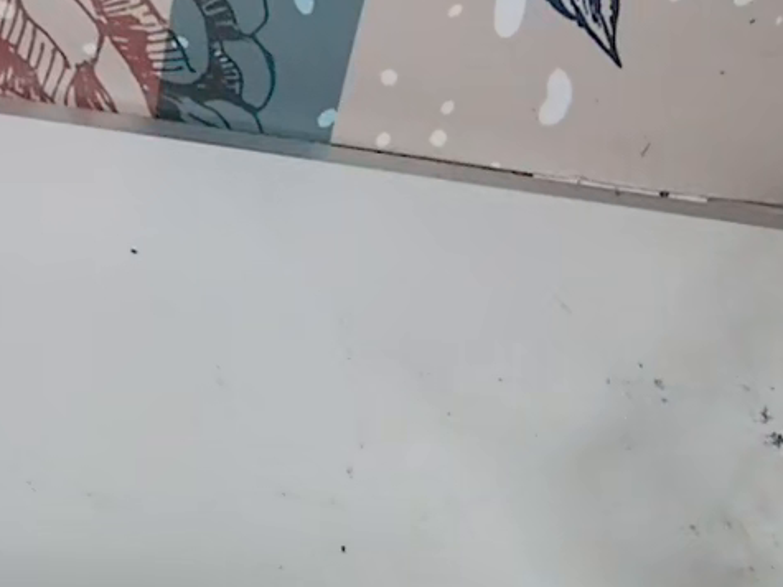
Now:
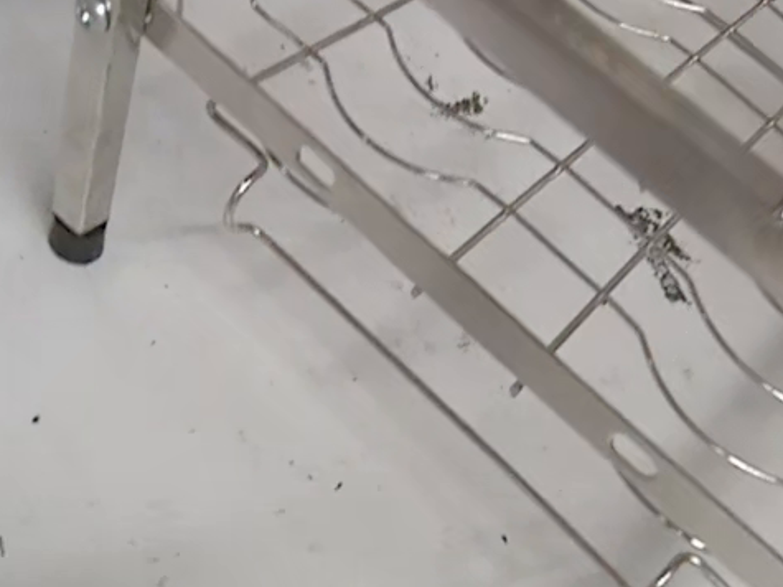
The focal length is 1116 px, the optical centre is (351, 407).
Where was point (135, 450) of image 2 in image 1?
out of view
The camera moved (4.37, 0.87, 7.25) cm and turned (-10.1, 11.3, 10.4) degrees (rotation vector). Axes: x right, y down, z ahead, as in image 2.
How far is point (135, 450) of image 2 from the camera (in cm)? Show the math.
Same point in image 1: out of view, so can't triangulate
Estimated depth ≈ 30.1 cm
